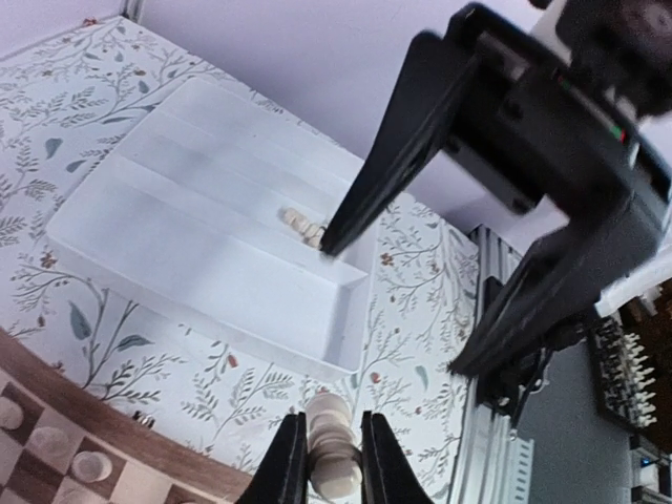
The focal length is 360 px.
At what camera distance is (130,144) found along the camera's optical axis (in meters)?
0.294

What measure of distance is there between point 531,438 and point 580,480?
146mm

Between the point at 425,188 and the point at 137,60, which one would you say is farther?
the point at 425,188

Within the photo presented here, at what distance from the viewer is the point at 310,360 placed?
25.6 centimetres

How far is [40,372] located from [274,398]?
17.3 centimetres

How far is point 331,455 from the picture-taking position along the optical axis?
0.080 m

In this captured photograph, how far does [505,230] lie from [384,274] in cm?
30.4

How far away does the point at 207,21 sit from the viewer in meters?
0.474

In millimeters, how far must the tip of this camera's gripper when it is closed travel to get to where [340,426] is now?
5

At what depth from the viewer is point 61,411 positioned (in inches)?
6.27

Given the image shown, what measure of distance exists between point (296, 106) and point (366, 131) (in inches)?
4.61

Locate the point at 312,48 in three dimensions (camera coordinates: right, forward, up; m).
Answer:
(-0.030, 0.465, 0.287)

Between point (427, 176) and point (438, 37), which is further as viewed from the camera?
point (427, 176)

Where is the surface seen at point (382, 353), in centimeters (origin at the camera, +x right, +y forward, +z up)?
(4.8, 33.2, -10.2)

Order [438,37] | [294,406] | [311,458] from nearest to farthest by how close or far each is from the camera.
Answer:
[311,458], [438,37], [294,406]

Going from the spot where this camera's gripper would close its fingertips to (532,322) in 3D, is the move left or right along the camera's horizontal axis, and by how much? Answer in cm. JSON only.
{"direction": "right", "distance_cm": 6.1}

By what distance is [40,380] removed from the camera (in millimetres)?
161

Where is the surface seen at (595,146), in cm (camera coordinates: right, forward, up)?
(8.2, 8.9, 3.1)

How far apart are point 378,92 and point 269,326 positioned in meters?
0.365

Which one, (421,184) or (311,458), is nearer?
(311,458)

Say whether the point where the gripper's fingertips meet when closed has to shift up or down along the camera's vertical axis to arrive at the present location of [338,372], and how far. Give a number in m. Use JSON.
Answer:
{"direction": "down", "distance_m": 0.045}

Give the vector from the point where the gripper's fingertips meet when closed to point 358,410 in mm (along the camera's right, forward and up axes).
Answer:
(22, 193, -89)

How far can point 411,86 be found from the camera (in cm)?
10.1

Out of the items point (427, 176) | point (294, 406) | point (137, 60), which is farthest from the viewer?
point (427, 176)

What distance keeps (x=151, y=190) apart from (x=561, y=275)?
31.5 centimetres

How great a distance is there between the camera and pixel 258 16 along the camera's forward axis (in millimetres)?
450

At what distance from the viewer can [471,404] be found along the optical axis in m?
0.347
